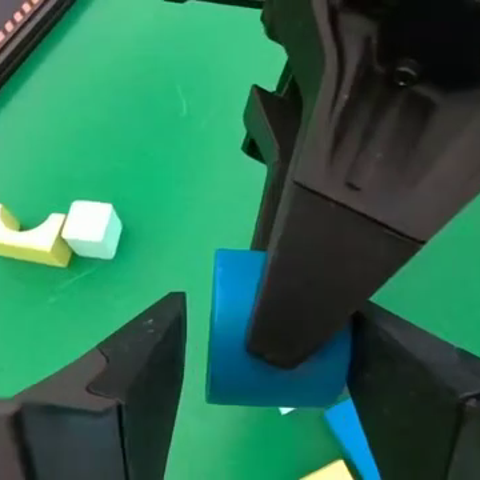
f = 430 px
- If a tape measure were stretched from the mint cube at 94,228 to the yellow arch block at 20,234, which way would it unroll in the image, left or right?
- Left.
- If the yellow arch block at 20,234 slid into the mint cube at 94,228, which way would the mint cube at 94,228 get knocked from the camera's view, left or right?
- Right.
